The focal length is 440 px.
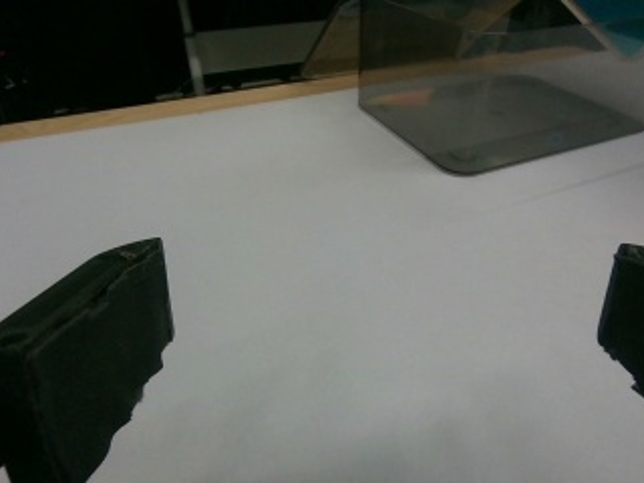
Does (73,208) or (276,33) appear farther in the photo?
(276,33)

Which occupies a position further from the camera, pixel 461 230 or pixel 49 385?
pixel 461 230

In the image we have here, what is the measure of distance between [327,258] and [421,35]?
0.570ft

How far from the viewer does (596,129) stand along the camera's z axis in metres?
0.343

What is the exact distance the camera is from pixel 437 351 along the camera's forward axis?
19.6cm

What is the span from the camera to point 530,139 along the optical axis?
318mm

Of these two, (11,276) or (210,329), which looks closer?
(210,329)

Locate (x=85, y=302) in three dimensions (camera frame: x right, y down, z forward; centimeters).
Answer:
(-3.4, 0.9, 6.4)

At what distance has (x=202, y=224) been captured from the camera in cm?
27.7

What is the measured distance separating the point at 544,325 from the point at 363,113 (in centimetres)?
26.7

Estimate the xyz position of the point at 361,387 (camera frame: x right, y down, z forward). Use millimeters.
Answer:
(17, 61, 183)

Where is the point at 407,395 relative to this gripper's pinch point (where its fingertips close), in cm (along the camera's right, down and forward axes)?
(2.0, 5.6, 6.7)

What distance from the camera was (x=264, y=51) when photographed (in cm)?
170.7

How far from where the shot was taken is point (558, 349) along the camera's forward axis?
0.195 m

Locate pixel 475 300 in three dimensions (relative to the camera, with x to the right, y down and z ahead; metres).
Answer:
(0.079, 0.030, 0.220)

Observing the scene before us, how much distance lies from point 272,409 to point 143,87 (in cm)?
163.4

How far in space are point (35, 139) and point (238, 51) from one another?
1.444 metres

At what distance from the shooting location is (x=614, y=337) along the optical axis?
0.083 meters

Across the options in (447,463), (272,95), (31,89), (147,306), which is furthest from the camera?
(31,89)

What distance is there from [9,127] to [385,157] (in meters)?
0.372

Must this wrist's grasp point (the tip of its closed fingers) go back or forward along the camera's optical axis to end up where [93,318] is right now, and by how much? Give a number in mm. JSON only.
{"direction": "back", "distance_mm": 49}

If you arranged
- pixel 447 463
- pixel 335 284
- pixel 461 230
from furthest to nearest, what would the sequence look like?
pixel 461 230 → pixel 335 284 → pixel 447 463

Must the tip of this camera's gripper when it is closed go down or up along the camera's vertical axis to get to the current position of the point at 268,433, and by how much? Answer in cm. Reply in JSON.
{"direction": "down", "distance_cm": 6.7}

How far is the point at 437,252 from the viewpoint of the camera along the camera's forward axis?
25.0 centimetres

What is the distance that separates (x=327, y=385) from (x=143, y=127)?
0.306 meters

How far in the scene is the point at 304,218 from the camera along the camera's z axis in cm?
28.0

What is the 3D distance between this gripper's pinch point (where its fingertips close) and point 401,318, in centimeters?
10.6
